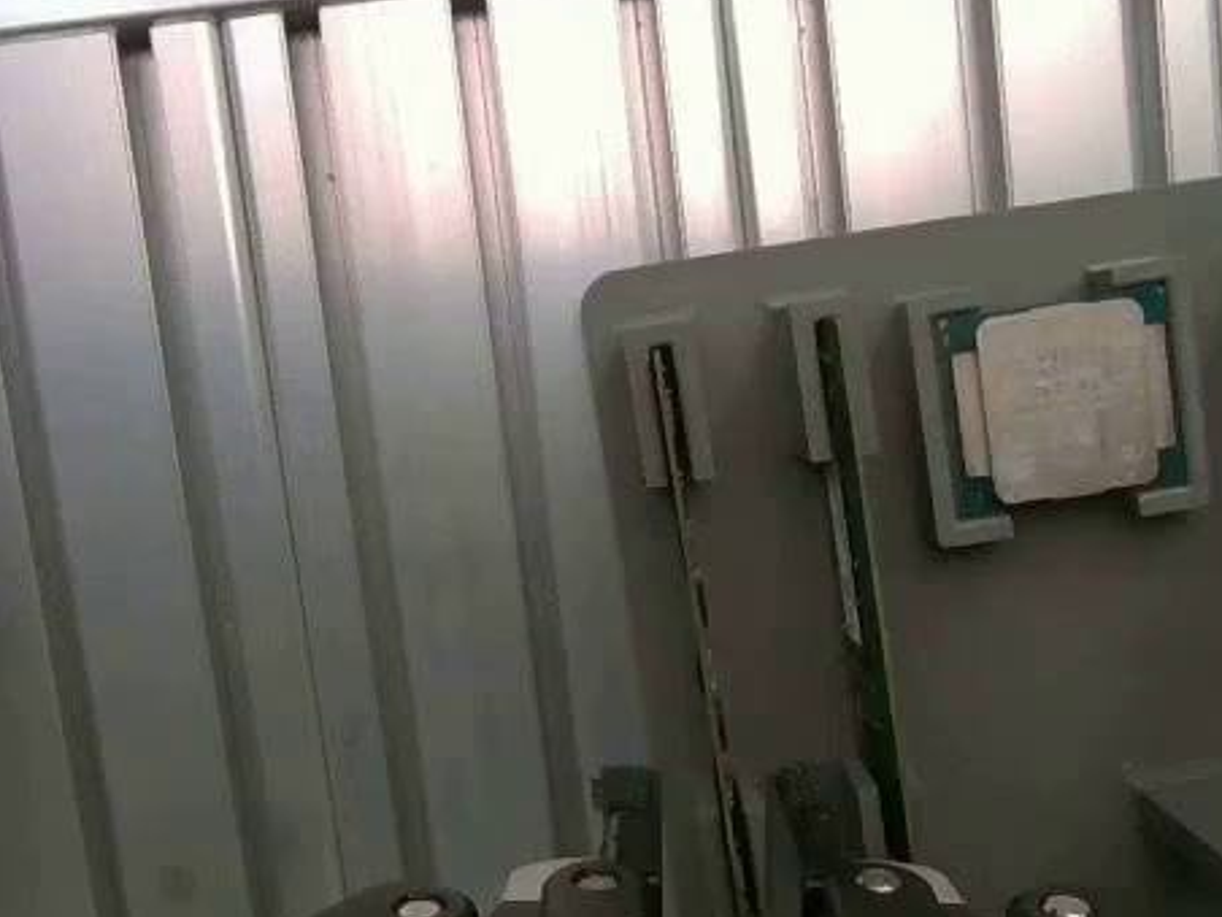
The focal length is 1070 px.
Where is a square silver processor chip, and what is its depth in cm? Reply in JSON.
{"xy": [1063, 371], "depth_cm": 23.5}
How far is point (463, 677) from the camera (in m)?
0.262
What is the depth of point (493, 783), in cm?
26.4
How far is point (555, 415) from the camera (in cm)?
25.6
